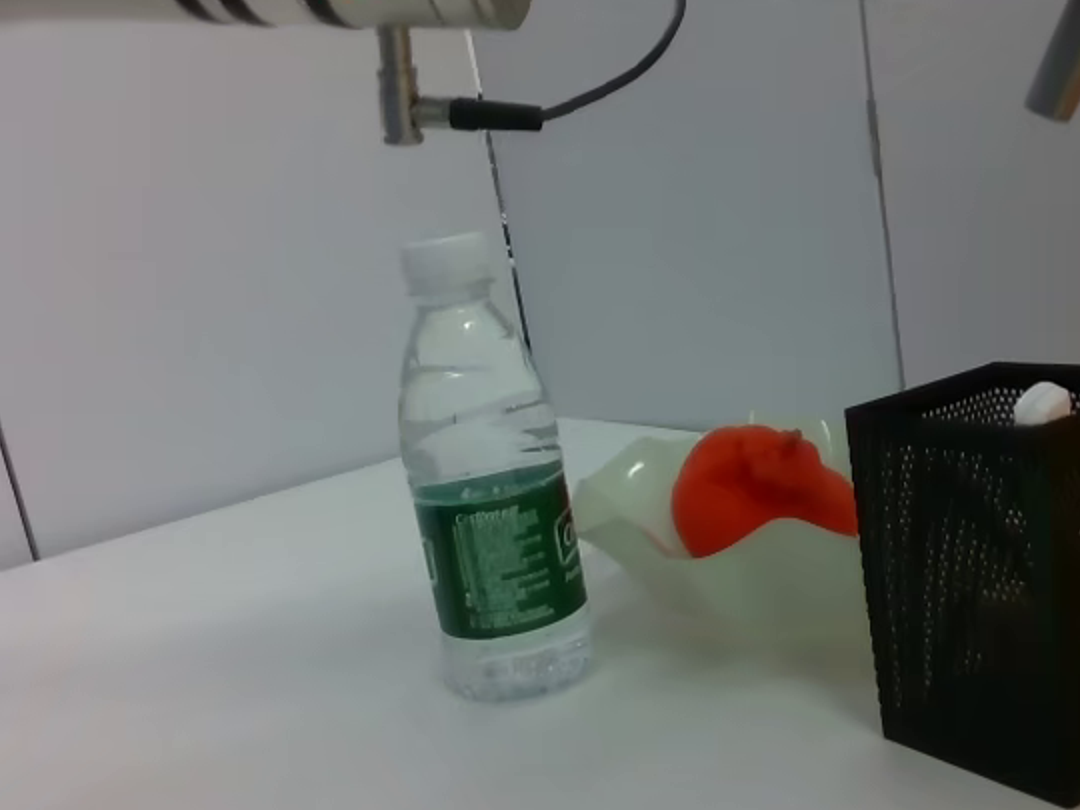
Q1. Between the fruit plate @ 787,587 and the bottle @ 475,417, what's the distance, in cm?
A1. 13.2 centimetres

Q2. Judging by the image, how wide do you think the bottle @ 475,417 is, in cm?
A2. 5.7 centimetres

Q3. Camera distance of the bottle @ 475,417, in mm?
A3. 445 millimetres

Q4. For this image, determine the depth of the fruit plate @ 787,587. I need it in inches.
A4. 17.8 inches

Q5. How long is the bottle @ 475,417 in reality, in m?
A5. 0.174 metres

